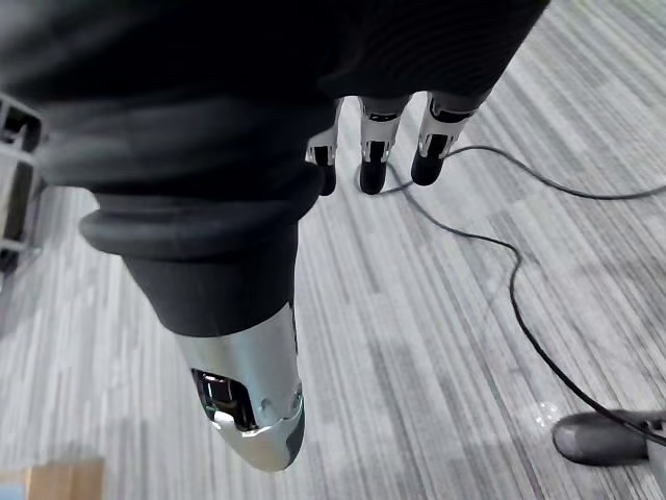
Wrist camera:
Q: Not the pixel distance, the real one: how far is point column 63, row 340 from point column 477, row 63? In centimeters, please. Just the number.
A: 181.4
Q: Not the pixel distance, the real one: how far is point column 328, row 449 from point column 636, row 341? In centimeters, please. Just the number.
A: 57.9
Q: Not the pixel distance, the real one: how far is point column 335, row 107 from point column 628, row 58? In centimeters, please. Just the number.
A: 102.7
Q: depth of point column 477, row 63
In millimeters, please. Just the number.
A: 66
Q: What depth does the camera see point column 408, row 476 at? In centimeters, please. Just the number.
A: 55.8
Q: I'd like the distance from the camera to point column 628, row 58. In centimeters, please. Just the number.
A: 69.7
